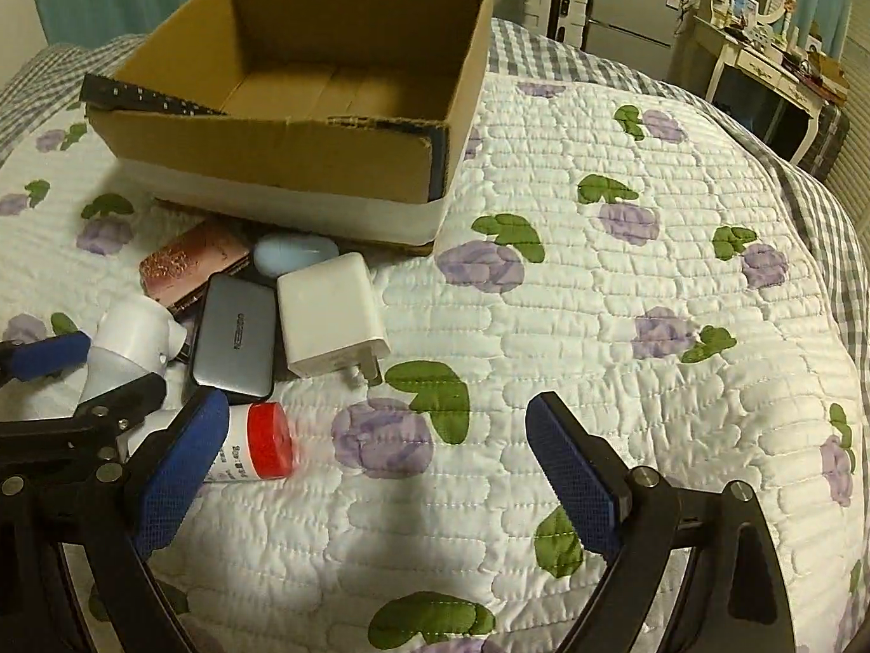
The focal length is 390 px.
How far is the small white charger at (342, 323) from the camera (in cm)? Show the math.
True size ≈ 4.9 cm
Edges: (283, 339), (379, 314)
Apparent size = √((379 − 283)² + (339 − 314)²) = 99 px
Distance from the camera = focal length × true size ÷ apparent size = 390 × 4.9 ÷ 99 = 19.3 cm
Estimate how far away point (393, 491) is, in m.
0.15
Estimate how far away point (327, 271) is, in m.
0.20
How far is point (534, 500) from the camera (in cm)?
14.2
